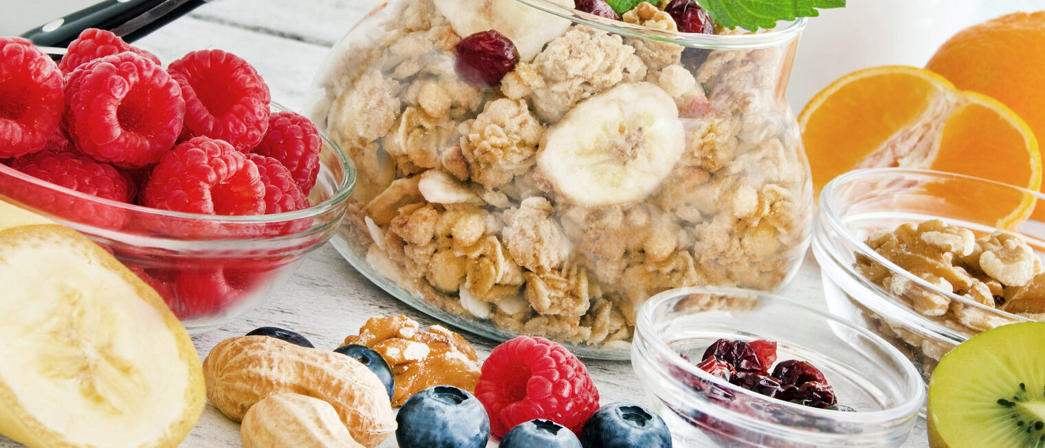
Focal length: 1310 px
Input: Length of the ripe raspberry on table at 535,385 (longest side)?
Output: approximately 23 millimeters
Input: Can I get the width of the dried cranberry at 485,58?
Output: approximately 11 millimeters
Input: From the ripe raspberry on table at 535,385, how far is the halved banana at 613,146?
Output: approximately 56 millimeters
